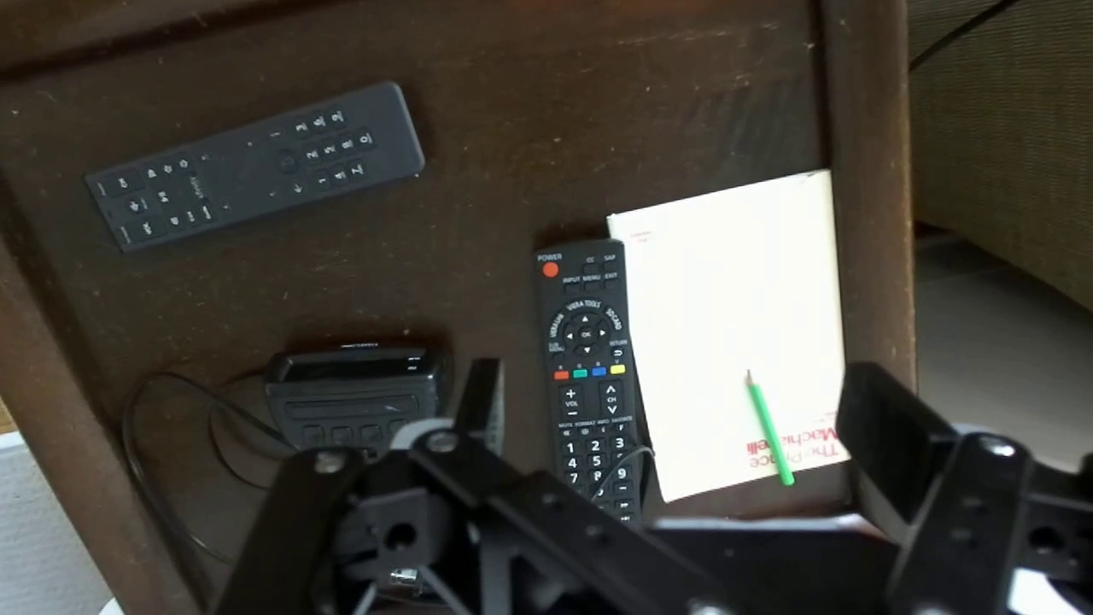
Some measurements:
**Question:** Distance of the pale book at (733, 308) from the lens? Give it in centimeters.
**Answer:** 36.3 cm

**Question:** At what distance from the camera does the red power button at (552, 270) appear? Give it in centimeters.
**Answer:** 33.6 cm

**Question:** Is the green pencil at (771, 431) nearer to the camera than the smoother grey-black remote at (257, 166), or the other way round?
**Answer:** the smoother grey-black remote

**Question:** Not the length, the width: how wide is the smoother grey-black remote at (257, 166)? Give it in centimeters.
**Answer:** 4.5 cm

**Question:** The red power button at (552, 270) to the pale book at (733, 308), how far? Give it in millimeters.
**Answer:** 111 mm

